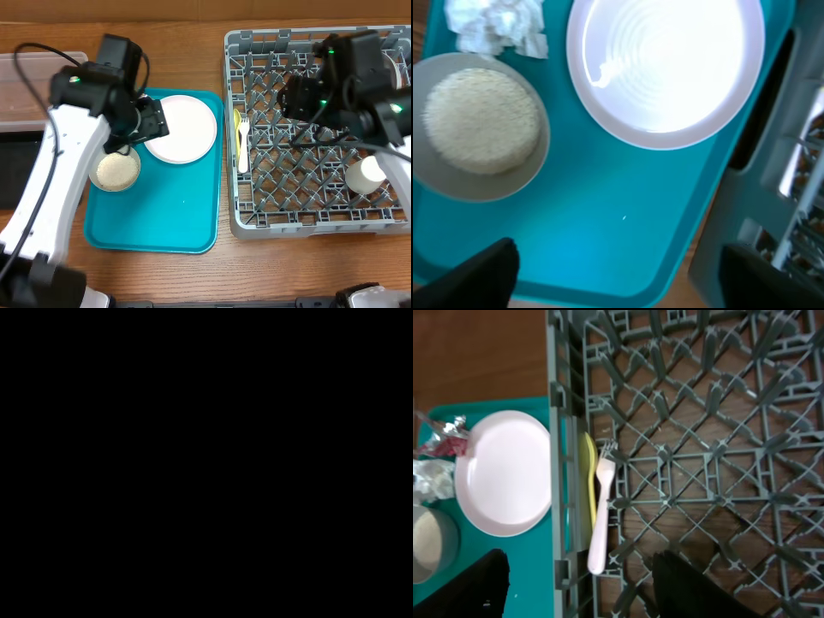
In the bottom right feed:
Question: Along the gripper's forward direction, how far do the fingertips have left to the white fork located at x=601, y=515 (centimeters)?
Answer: Approximately 20.3 cm.

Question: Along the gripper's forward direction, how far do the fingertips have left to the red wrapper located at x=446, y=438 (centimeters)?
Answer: Approximately 33.1 cm.

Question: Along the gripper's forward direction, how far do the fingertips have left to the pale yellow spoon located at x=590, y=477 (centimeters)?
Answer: Approximately 23.3 cm.

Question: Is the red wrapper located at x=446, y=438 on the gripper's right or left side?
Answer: My answer: left.

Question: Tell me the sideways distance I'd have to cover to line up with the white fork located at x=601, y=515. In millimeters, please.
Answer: About 24 mm to the right, I think.

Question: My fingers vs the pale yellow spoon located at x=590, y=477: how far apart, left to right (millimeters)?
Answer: 11 mm to the right, more or less.

